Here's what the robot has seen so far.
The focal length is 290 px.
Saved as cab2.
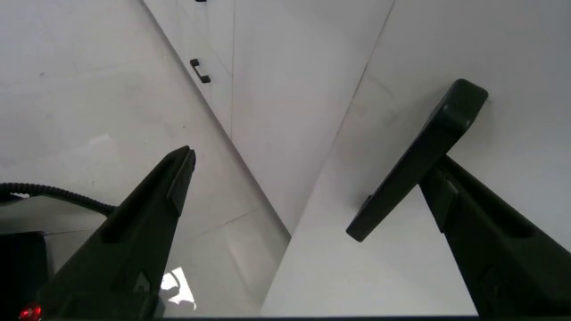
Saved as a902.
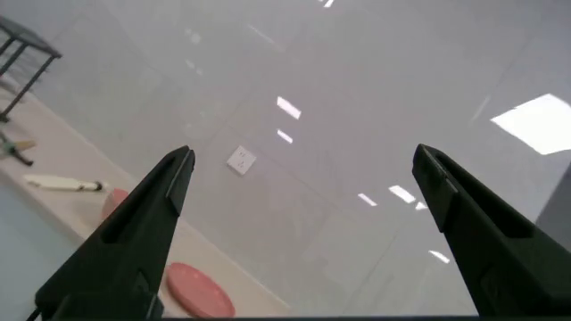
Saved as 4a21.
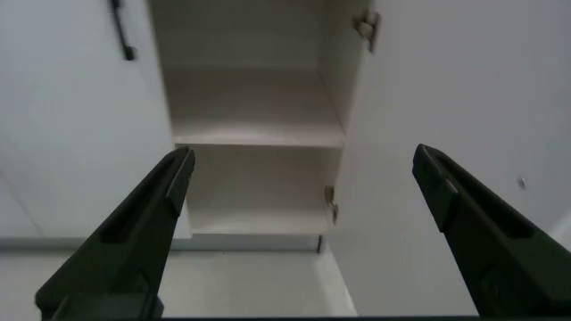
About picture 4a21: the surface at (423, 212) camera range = 15.2 inches.
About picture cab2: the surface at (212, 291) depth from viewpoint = 26.7 inches.
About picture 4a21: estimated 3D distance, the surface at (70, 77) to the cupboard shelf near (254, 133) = 14.1 inches.
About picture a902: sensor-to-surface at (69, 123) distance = 47.7 inches.
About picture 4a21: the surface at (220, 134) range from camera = 25.1 inches.
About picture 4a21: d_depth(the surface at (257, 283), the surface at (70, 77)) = 10.1 inches.
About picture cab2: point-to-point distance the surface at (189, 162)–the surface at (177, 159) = 0.2 inches.
